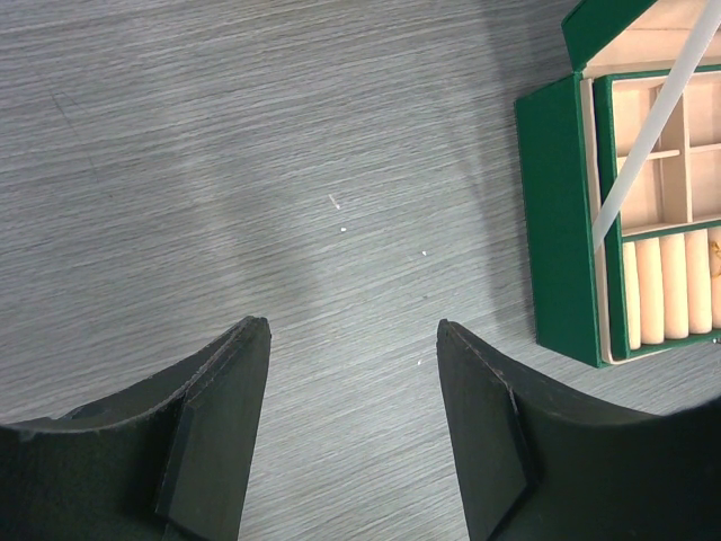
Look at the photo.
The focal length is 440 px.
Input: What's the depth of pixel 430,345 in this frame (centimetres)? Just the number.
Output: 29.6
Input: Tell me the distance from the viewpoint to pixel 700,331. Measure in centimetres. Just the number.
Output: 27.8
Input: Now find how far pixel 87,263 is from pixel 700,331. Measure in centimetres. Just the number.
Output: 37.0
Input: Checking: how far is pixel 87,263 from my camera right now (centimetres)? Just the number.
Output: 24.0
